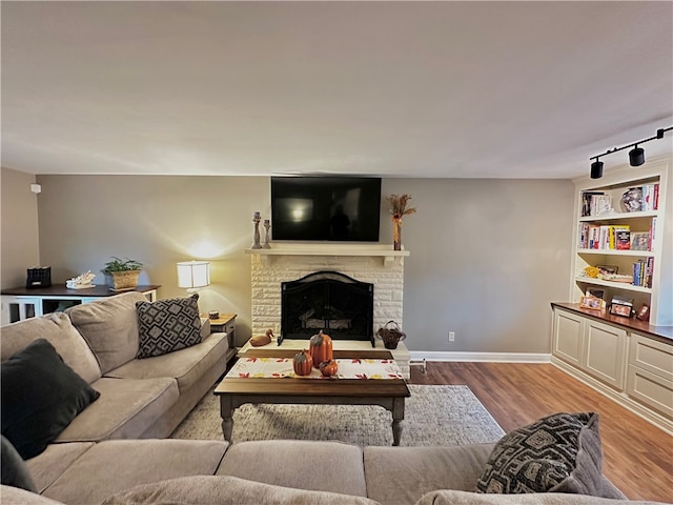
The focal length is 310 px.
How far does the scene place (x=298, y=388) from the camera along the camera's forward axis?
79.2 inches

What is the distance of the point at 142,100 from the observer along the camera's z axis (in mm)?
1660

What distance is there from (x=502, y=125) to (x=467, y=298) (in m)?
2.37

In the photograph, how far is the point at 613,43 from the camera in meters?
1.15

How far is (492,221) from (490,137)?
1.82 metres

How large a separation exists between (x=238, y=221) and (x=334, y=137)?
2019 millimetres

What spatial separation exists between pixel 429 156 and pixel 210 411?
291cm

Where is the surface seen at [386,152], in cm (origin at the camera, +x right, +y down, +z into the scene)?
(43, -86, 263)

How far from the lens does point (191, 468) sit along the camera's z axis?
1.31 meters

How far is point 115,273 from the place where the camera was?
3502 mm

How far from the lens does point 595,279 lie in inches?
134

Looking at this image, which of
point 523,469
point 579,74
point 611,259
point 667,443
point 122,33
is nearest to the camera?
point 523,469

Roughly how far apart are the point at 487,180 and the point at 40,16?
3.94 metres

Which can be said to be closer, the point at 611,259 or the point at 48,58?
the point at 48,58

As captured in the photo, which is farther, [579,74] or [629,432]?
[629,432]

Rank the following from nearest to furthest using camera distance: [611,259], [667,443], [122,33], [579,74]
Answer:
[122,33] → [579,74] → [667,443] → [611,259]

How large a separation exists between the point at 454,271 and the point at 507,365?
4.18ft

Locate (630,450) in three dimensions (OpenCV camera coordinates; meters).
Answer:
(2.13, 1.43, 2.22)

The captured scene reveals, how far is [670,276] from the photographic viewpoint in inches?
107

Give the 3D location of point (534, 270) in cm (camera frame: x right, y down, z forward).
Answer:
(245, 23, 379)

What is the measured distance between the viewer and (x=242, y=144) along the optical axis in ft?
8.06

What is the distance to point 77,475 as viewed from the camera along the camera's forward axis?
1.28m

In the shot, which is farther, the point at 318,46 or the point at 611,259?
the point at 611,259
